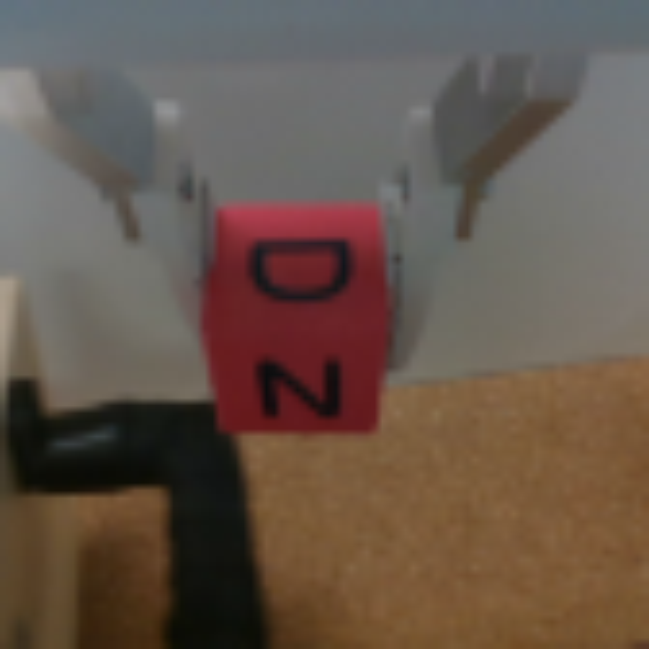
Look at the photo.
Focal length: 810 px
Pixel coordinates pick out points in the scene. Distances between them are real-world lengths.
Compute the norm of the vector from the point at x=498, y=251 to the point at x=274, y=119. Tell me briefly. Approximately 6.5 in.
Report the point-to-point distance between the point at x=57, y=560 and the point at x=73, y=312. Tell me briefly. 5.4 in
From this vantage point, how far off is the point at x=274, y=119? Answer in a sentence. It's about 16.1 in away.
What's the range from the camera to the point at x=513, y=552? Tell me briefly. Roughly 17.8 in.
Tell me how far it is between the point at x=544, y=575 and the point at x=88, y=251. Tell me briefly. Close to 11.7 in.
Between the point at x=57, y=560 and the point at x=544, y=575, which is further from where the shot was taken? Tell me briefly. the point at x=544, y=575
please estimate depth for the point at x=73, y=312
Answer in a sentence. I'd say 17.4 in.
